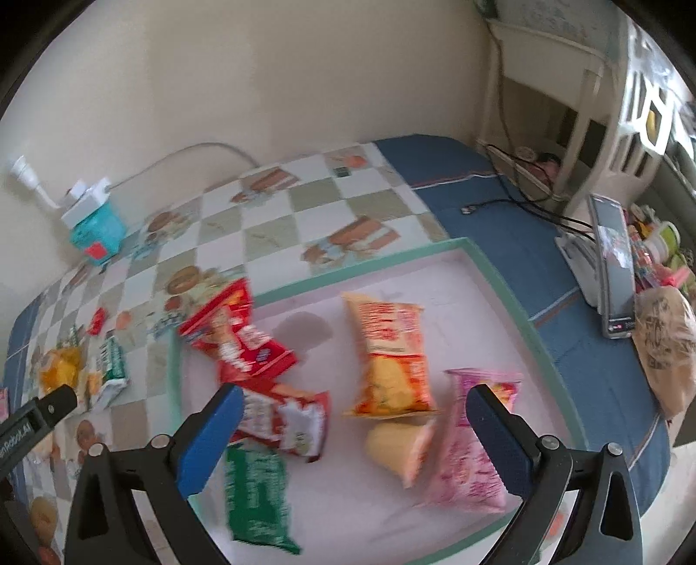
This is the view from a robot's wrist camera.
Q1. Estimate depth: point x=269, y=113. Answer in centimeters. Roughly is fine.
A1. That's 32 cm.

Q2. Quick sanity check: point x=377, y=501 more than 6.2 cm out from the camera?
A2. yes

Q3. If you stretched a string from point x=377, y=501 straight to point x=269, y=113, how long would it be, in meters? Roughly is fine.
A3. It comes to 0.50 m.

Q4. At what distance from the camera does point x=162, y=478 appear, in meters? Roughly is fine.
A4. Roughly 0.05 m.

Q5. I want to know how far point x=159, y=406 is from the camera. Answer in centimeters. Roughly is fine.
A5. Roughly 19 cm from the viewpoint.

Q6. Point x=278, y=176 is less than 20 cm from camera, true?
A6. no

